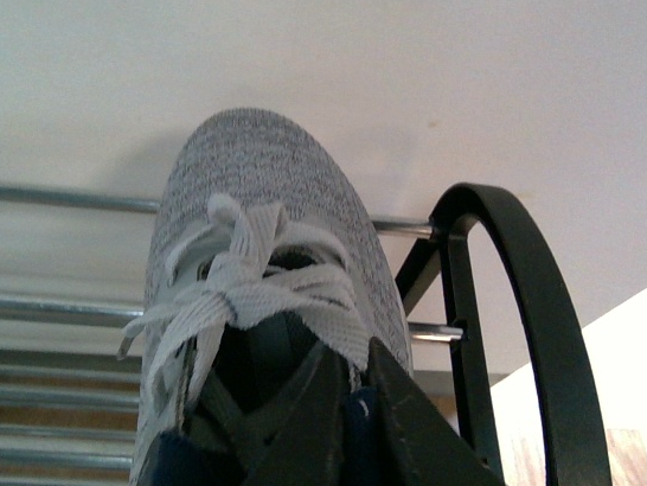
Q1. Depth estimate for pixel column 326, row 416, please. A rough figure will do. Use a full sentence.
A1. Looking through the camera, pixel column 326, row 416 is about 7 cm away.

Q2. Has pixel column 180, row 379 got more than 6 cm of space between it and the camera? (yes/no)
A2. yes

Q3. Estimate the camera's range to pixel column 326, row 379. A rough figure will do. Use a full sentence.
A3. The distance from the camera to pixel column 326, row 379 is 8 cm.

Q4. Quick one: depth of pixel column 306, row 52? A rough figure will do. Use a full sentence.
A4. The estimated depth of pixel column 306, row 52 from the camera is 24 cm.

